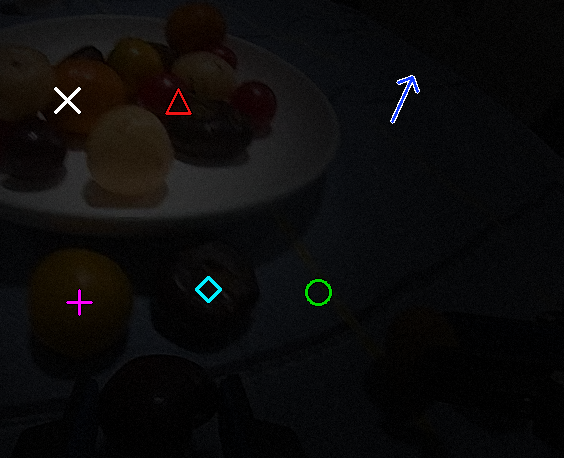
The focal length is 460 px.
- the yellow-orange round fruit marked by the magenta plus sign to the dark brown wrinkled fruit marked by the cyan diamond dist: 48 millimetres
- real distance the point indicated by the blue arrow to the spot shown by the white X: 362 millimetres
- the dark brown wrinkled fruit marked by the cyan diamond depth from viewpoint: 165 millimetres
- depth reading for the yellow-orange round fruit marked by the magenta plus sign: 133 millimetres
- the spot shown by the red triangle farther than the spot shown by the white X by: 48 millimetres
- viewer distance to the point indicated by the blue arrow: 456 millimetres
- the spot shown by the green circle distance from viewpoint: 206 millimetres
